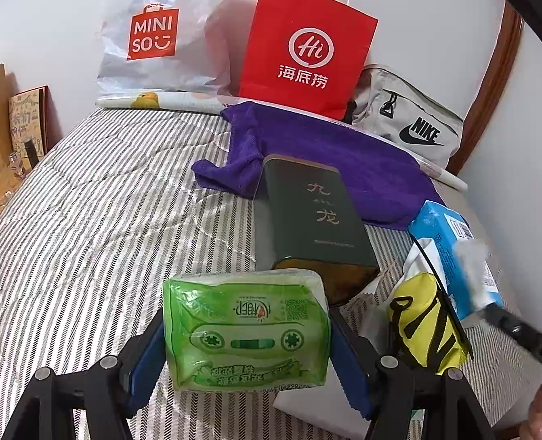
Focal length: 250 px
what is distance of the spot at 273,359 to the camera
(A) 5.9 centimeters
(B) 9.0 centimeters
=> B
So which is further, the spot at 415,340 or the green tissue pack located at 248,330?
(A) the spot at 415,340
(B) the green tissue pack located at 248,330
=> A
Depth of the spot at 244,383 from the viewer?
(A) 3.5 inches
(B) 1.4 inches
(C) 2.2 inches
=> A
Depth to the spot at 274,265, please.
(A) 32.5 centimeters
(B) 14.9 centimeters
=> B
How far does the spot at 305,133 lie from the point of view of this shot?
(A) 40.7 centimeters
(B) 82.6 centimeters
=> A
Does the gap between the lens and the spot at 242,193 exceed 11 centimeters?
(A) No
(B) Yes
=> B
